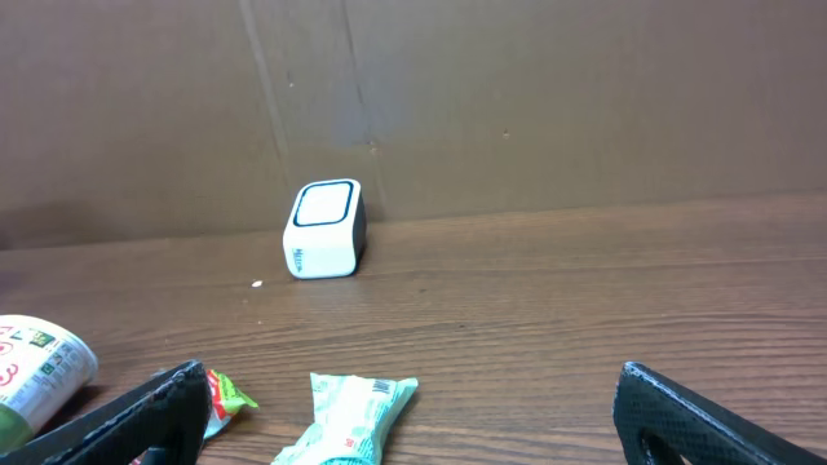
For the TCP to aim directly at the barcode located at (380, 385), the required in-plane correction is 0.9 in left and 6.1 in down.
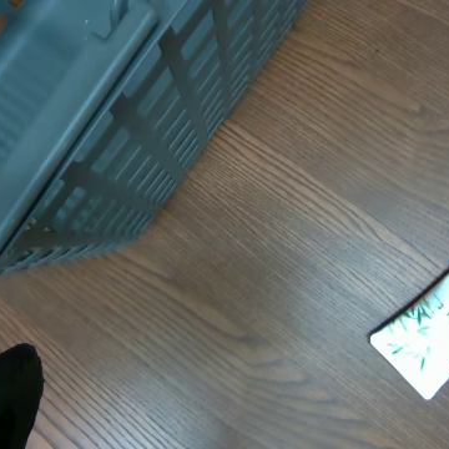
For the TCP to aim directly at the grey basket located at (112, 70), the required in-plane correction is 1.8 in left and 2.3 in up.
